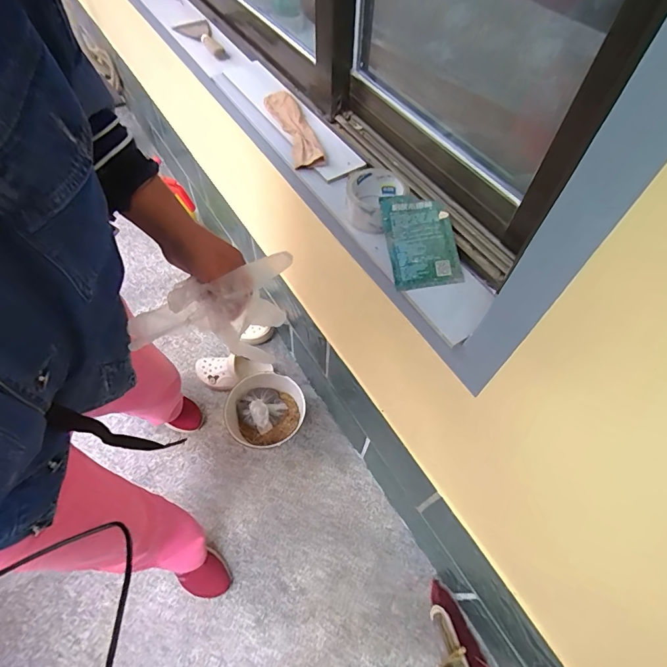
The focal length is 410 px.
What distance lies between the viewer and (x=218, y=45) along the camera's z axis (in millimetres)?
866

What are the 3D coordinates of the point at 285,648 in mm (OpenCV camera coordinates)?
(-113, 745, 963)

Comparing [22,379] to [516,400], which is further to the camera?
[516,400]

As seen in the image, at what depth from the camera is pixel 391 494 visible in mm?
1084

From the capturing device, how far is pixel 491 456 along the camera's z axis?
724mm

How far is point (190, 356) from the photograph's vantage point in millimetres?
1381

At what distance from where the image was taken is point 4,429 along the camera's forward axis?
245 mm

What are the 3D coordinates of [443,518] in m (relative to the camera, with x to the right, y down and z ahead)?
(0.224, 0.377, 0.830)

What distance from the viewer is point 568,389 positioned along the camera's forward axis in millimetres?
609

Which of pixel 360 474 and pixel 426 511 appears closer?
pixel 426 511

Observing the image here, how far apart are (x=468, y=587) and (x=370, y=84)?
1015 millimetres

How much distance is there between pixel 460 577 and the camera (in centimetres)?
90.2

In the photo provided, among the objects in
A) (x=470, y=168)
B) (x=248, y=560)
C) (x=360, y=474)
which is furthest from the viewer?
(x=360, y=474)

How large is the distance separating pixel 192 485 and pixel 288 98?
100.3 centimetres

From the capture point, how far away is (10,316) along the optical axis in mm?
264

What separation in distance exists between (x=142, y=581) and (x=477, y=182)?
3.827 ft

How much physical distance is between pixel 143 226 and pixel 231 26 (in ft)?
2.301

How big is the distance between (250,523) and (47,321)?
966mm

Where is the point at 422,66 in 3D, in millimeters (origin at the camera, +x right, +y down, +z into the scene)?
(176, -529, 807)

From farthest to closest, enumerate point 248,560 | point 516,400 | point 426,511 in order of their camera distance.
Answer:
point 248,560 → point 426,511 → point 516,400

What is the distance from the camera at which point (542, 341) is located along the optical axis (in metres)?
0.604

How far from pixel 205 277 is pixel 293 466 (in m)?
0.834

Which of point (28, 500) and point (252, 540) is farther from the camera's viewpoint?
point (252, 540)
